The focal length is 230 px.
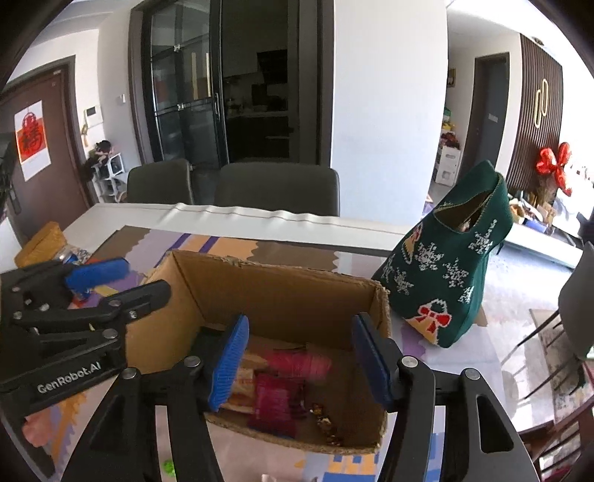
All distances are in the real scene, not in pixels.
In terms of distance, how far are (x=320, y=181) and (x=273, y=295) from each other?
1.411 feet

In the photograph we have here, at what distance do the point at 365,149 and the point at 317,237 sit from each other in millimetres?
866

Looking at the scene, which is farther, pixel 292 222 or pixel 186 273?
pixel 292 222

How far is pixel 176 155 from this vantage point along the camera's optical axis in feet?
5.051

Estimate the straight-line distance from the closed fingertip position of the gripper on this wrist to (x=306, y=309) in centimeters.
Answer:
11.5

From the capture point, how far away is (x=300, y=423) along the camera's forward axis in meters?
0.214

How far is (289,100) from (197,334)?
4.824ft

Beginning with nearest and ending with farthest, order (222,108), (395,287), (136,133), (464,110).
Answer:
(395,287)
(222,108)
(136,133)
(464,110)

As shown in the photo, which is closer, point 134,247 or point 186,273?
point 186,273

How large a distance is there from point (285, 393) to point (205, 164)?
172.0 centimetres

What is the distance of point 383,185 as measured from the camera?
1.230 metres

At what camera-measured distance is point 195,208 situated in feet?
2.078

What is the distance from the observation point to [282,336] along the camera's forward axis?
0.969 feet

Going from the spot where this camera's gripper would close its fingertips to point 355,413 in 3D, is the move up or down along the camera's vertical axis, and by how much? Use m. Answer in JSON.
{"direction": "down", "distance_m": 0.122}

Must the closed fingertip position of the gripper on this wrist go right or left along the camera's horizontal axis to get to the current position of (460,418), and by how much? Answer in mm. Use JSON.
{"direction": "right", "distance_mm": 53}

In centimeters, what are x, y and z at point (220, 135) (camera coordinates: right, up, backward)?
(-54.0, 80.6, -132.5)

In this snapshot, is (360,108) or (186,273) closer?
(186,273)

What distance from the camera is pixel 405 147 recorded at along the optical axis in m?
1.049

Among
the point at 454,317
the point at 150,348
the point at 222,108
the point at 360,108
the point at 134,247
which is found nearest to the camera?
the point at 150,348

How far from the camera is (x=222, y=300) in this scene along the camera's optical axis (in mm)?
270

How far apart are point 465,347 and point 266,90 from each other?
3.790 m

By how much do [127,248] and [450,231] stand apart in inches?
27.17

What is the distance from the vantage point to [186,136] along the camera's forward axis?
141.1cm

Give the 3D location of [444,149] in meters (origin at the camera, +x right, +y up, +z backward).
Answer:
(1.999, 1.468, -2.478)

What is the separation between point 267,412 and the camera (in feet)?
0.703

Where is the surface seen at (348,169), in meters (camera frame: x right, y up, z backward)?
(0.273, 0.488, -1.214)

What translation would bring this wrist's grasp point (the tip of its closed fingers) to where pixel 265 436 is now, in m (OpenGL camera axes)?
(-0.022, -0.071, 0.026)
